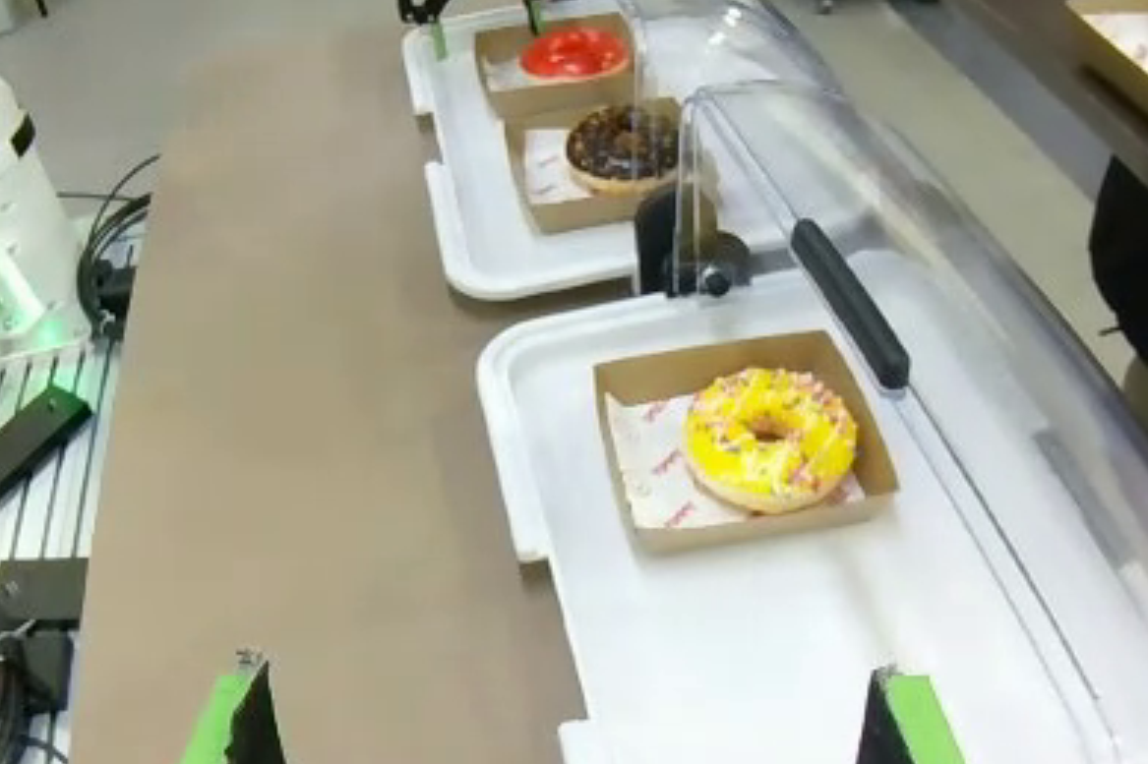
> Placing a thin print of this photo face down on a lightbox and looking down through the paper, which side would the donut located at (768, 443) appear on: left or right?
left
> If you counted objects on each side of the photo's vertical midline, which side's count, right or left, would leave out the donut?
left
